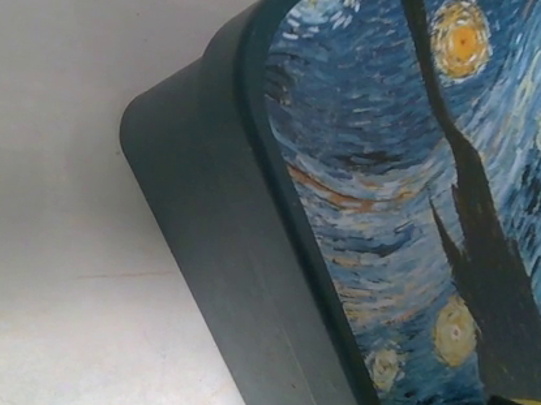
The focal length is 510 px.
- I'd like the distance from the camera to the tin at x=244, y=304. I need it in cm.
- approximately 10.2 cm
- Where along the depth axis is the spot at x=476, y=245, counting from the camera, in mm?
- approximately 88 mm
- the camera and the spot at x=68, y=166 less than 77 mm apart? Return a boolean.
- false
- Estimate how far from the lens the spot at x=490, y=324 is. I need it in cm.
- approximately 9.0 cm
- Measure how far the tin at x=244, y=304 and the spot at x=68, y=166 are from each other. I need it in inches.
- approximately 2.3 in
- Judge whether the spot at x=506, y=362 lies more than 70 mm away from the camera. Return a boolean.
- true
